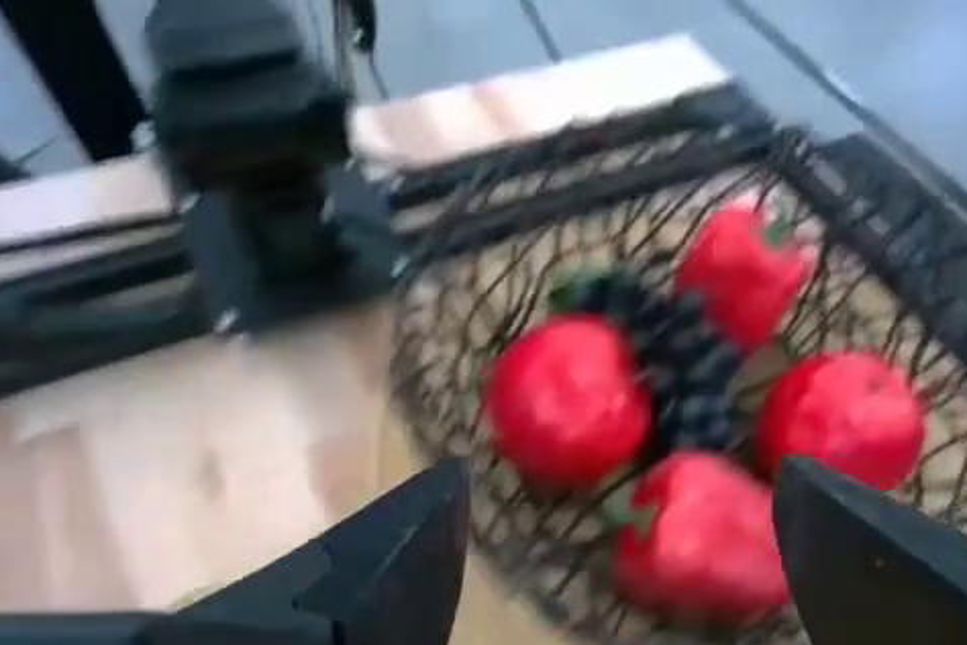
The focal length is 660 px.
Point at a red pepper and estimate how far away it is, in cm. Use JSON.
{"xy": [696, 570], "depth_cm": 27.2}
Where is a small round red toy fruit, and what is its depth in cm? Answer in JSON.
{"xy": [841, 417], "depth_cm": 31.2}
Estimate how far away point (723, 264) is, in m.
0.360
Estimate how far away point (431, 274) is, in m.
0.436
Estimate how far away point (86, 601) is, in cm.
30.9
